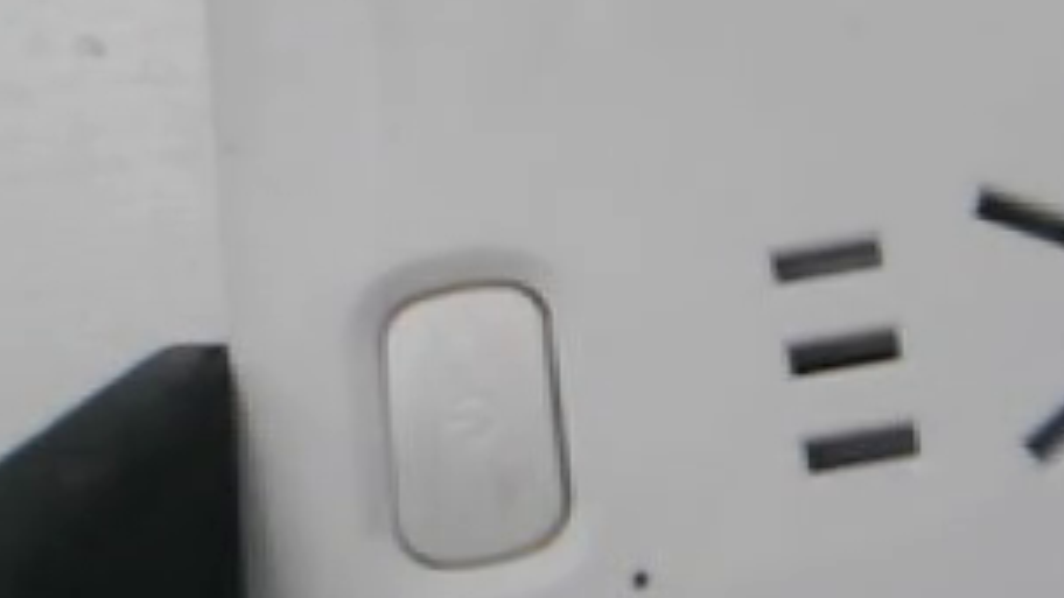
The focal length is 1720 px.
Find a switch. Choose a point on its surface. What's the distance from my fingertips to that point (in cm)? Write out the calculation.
Where the fingertips would meet: at (798, 541), depth ≈ 12.0 cm
Switch: at (474, 414), depth ≈ 10.8 cm
Ahead = object depth − fingertip depth = 10.8 − 12.0 = -1.2 cm
Right of the fingertips ≈ -2.1 cm
Down from the fingertips ≈ -1.1 cm
Distance = √(ahead² + right² + down²) = √((-1.2)² + (-2.1)² + (-1.1)²) = 2.7 cm
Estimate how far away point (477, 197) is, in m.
0.113
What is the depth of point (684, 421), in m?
0.108
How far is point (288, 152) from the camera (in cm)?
11.4
